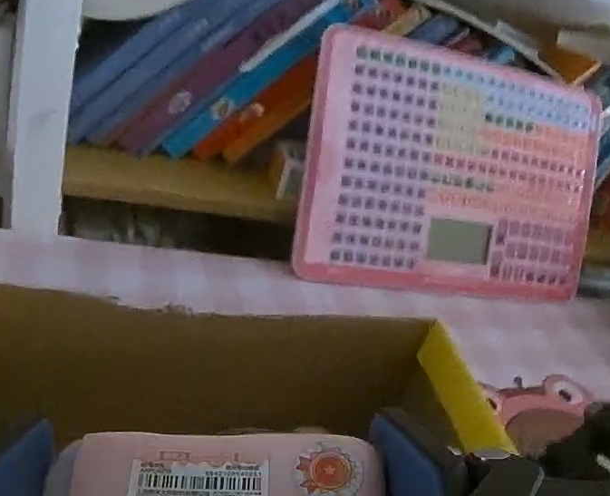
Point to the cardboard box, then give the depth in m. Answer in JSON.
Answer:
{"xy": [178, 359], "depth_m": 0.312}

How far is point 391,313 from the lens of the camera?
567 mm

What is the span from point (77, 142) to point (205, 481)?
52.3 centimetres

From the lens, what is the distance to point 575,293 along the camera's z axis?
2.213 ft

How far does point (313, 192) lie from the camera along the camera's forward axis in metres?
0.563

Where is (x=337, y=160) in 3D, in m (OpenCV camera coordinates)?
(0.028, -0.073, 0.566)

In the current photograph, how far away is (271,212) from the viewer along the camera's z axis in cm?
59.2

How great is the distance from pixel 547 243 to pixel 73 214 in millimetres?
455

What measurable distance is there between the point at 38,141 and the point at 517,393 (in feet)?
1.394

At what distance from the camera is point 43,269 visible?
19.04 inches

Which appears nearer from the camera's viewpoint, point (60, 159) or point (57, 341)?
point (57, 341)

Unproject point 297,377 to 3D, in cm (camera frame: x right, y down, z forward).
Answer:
(-0.3, 6.5, 33.5)

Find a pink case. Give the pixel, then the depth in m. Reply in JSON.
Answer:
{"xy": [214, 491], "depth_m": 0.118}

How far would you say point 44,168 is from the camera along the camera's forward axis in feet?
1.655

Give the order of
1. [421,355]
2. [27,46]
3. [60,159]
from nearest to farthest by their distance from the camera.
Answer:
[421,355]
[27,46]
[60,159]

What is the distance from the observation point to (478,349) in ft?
1.826

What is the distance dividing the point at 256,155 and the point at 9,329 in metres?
0.378

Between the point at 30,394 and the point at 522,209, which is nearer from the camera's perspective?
the point at 30,394

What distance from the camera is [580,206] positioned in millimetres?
661
